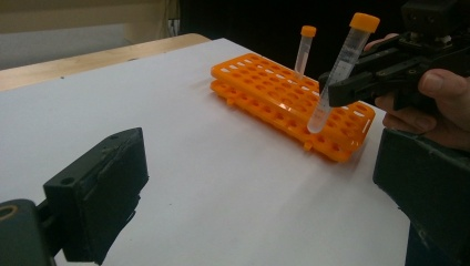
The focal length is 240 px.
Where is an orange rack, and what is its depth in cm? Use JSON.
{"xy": [258, 85], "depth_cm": 36.5}
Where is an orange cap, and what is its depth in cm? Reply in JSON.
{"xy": [365, 22], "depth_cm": 19.6}
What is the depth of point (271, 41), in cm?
119.5
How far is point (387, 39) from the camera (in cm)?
25.5
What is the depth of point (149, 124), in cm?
32.5
